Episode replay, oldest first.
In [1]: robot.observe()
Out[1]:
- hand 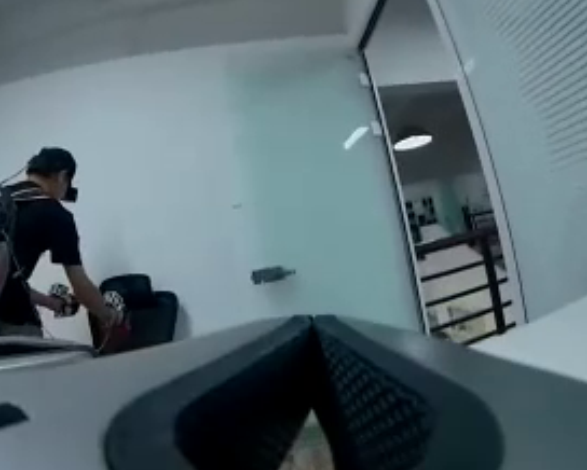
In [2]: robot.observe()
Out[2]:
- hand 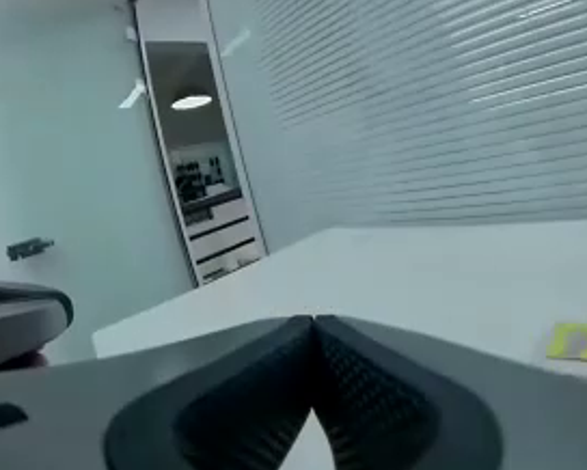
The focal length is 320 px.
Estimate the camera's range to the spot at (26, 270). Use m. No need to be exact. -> 1.3 metres.
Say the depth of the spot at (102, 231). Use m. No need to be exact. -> 1.5 metres.
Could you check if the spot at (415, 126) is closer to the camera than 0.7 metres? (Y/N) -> Y.
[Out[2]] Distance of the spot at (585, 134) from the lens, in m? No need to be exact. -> 0.4 metres.
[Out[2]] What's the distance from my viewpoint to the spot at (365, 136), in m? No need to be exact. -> 0.7 metres.
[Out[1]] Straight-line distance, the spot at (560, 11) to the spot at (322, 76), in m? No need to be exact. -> 1.4 metres.
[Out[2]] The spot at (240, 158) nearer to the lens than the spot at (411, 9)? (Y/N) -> N.
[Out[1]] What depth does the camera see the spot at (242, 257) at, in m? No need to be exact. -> 1.7 metres.
